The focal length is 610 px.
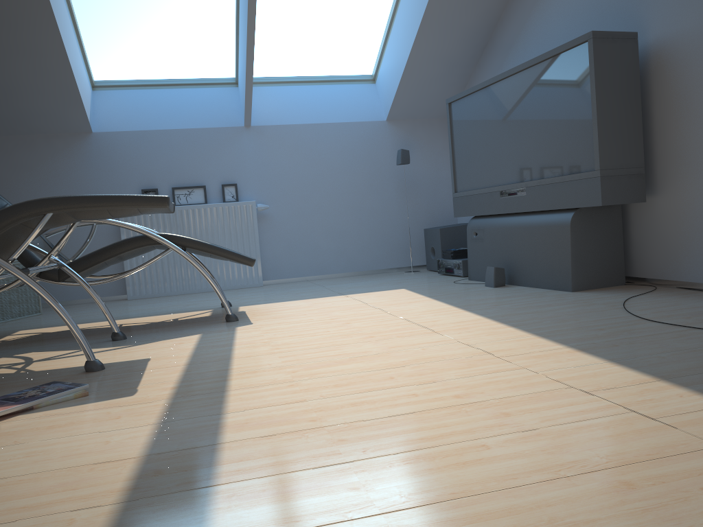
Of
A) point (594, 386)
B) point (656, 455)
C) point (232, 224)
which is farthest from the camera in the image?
point (232, 224)

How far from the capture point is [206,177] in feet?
18.5

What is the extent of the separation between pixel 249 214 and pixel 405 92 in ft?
6.04

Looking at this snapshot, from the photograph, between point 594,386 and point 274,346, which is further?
point 274,346

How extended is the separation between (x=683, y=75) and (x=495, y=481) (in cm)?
294

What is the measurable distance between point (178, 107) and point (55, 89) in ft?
3.65

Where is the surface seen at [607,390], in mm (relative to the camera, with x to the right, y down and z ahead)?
(691, 342, 1646)

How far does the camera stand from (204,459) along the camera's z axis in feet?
4.51

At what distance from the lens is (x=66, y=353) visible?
9.60 feet

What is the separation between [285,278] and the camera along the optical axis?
5.84 m

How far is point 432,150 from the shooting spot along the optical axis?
6143 mm

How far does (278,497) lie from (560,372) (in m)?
1.05

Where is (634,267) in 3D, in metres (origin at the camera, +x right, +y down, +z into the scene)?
(1.74, 0.02, 3.75)

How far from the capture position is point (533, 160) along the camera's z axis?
3.92 meters

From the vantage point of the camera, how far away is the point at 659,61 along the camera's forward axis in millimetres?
3396

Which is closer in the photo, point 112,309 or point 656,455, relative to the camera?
point 656,455

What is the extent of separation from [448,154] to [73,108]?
349 centimetres

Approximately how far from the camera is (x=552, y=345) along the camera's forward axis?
2.24 m

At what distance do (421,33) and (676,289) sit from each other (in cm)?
290

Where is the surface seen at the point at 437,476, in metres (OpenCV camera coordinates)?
(0.17, 0.41, 1.18)

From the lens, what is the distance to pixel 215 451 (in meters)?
1.42

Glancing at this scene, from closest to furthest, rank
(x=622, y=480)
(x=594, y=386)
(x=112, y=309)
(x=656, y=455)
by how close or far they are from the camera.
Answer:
(x=622, y=480) < (x=656, y=455) < (x=594, y=386) < (x=112, y=309)

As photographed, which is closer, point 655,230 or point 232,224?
point 655,230
